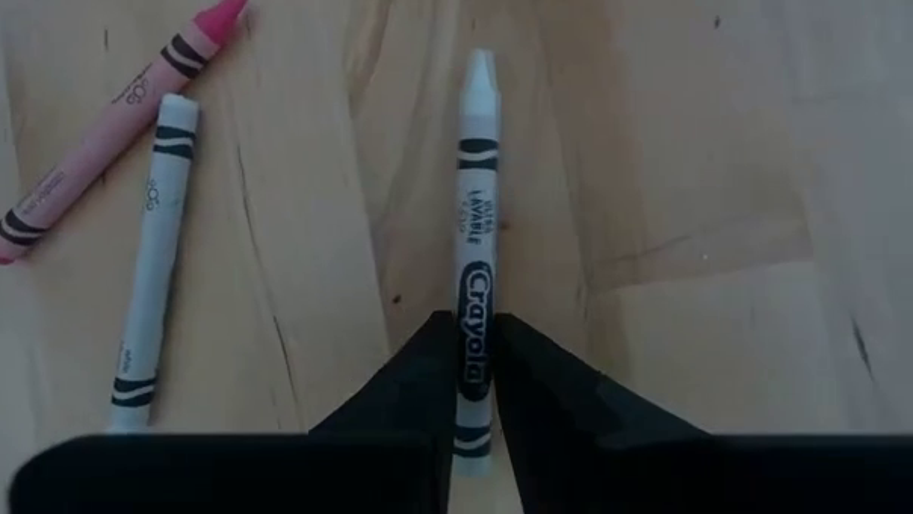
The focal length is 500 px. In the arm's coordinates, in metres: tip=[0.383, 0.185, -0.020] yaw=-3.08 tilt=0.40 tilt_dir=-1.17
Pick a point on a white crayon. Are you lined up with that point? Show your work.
White crayon: pixel (473, 197)
Where the gripper would land: (480, 329)
Error right in the image ≈ -0.001 m
Error up in the image ≈ 0.029 m
Image right, in the arm's axes = (cos(yaw), sin(yaw)) = (cos(-3.08), sin(-3.08)) = (-0.998, -0.062)
Image up, in the arm's axes = (-sin(yaw), cos(yaw)) = (0.062, -0.998)
Move = error right × image right + error up × image up = -0.001 × (-0.998, -0.062) + 0.029 × (0.062, -0.998) = (0.003, -0.029) m
New position = tip + move = (0.383, 0.185) + (0.003, -0.029) = (0.386, 0.156) m
Distance to move = √(0.003² + (-0.029)²) = 0.029 m
Lined up (within 0.02 m)? 0.029 ≥ 0.02, so no
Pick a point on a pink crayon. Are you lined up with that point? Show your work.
Pink crayon: pixel (111, 121)
Where the gripper would land: (480, 329)
Error right in the image ≈ -0.090 m
Error up in the image ≈ 0.049 m
Image right, in the arm's axes = (cos(yaw), sin(yaw)) = (cos(-3.08), sin(-3.08)) = (-0.998, -0.062)
Image up, in the arm's axes = (-sin(yaw), cos(yaw)) = (0.062, -0.998)
Move = error right × image right + error up × image up = -0.090 × (-0.998, -0.062) + 0.049 × (0.062, -0.998) = (0.093, -0.043) m
New position = tip + move = (0.383, 0.185) + (0.093, -0.043) = (0.476, 0.142) m
Distance to move = √(0.093² + (-0.043)²) = 0.102 m
Lined up (within 0.02 m)? 0.102 ≥ 0.02, so no
